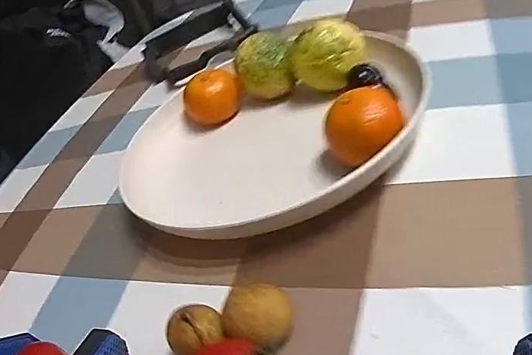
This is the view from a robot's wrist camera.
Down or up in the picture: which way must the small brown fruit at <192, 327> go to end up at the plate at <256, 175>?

up

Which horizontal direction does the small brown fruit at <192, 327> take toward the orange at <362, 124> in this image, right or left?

right

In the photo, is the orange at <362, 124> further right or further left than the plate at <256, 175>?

right

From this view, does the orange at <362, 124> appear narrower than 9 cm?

yes

